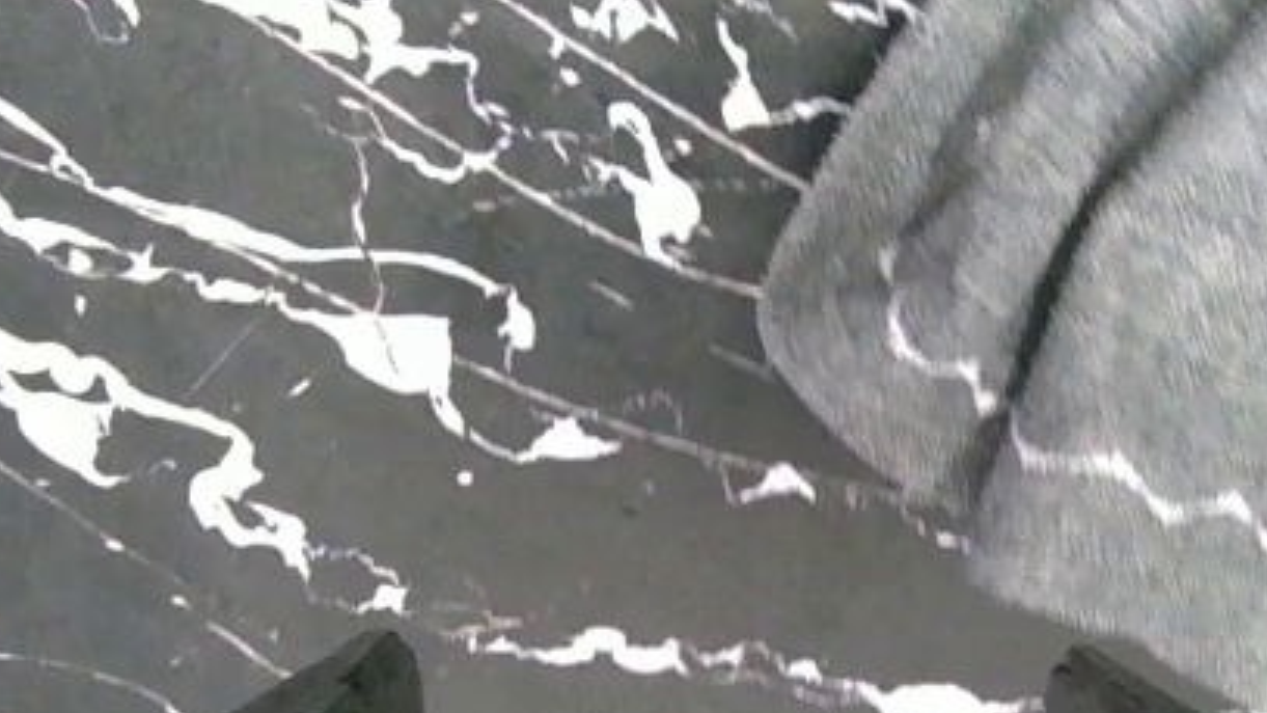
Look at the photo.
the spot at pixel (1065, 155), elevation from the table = 0.7 inches.
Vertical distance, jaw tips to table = 2.5 inches.
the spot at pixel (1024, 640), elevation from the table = 0.0 inches.
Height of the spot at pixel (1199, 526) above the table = 0.8 inches.
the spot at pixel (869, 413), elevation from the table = 0.8 inches.
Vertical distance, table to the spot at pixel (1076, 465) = 1.1 inches.
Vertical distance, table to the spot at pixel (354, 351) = 0.0 inches.
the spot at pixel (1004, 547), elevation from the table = 1.1 inches.
